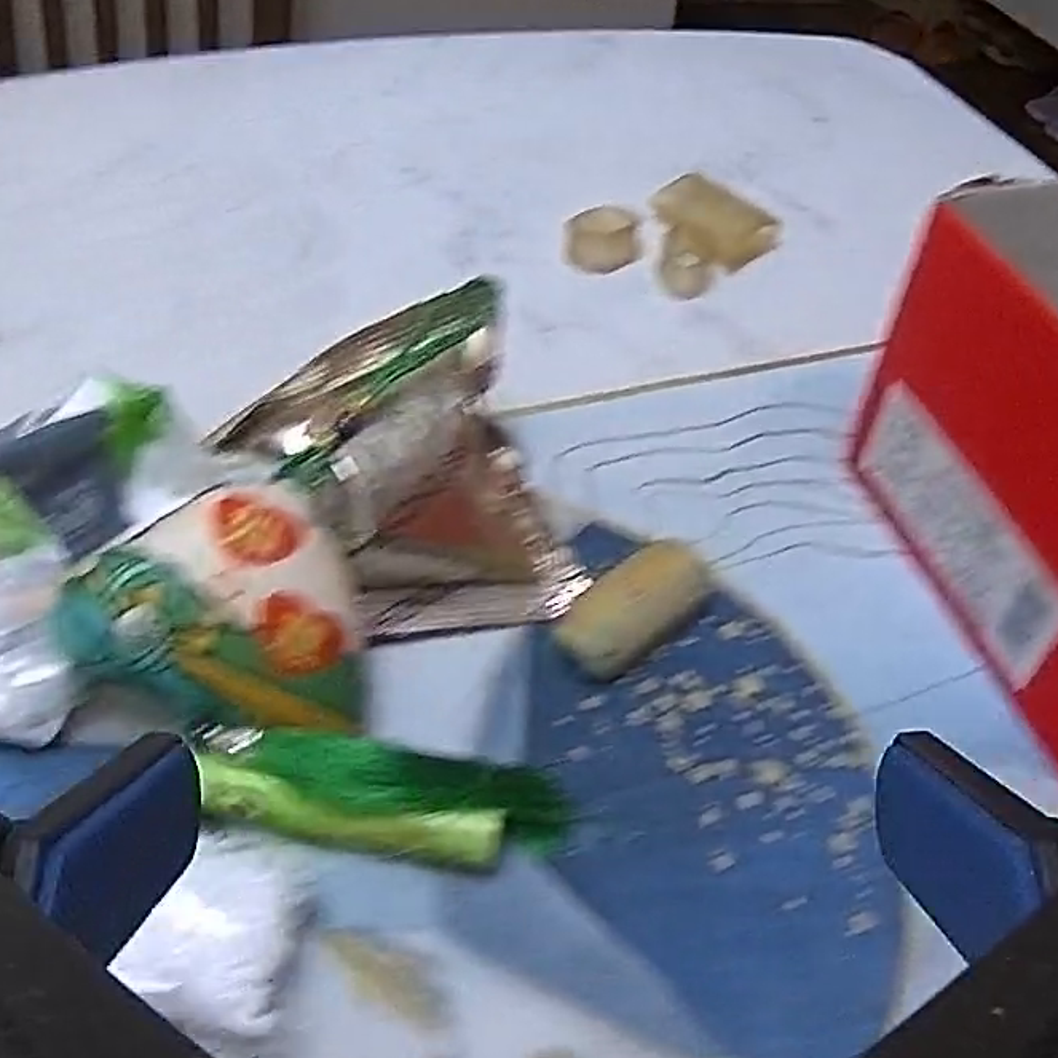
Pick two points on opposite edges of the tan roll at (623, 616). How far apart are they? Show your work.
Real size ≈ 4.8 cm
Endpoints: (571, 658), (699, 555)
Size in pixels = √((699 - 571)² + (658 - 555)²) = 164 px
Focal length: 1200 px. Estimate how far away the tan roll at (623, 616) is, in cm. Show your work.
Distance from the camera = focal length · real size / size in pixels = 1200 · 4.8 / 164 = 35.1 cm
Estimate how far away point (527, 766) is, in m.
0.30
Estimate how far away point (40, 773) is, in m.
0.29
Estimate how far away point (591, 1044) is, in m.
0.25
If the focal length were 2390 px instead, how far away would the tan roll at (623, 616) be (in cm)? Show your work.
Distance from the camera = focal length · real size / size in pixels = 2390 · 4.8 / 164 = 70.0 cm
